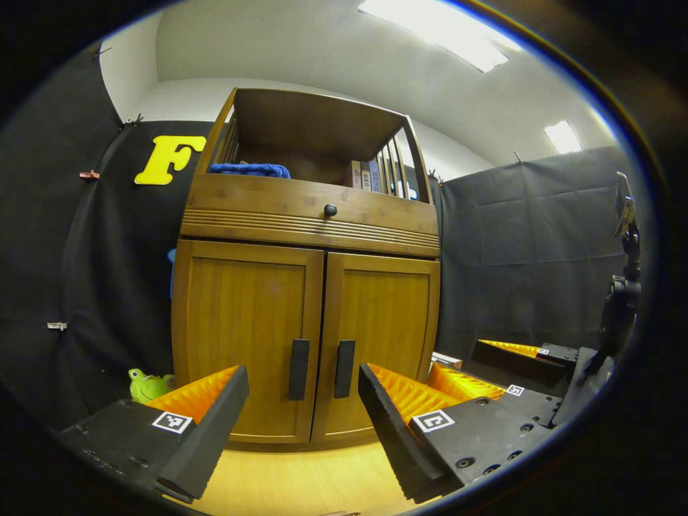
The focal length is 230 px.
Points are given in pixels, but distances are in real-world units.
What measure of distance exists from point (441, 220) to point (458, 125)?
1620 millimetres

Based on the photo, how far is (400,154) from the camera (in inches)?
28.64

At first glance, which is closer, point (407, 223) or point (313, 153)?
point (407, 223)

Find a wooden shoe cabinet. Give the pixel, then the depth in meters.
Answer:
[307,222], 0.421 meters

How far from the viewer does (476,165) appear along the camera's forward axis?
2.167m

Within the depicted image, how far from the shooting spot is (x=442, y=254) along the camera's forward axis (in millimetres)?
1274

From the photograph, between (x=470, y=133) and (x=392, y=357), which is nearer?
(x=392, y=357)

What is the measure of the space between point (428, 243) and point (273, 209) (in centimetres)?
34.5

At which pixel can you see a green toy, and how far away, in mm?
(149,385), 308 mm

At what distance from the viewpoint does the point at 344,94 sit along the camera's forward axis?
5.272 ft

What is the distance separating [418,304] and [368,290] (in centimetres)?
13.7

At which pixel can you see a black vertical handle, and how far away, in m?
[299,369], 0.349 m

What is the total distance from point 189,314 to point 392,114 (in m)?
0.878

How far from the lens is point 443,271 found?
1245mm

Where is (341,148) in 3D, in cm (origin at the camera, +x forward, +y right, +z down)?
(82.1, 0.8, -49.2)

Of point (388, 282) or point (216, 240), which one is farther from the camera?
point (388, 282)

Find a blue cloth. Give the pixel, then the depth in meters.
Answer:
[249, 170], 0.441 meters

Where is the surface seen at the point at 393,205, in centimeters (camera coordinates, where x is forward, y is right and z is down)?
(49.5, 11.5, -13.2)

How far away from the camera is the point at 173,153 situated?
2.241ft

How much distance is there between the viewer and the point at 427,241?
0.503 m

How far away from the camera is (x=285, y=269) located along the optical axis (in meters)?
0.396
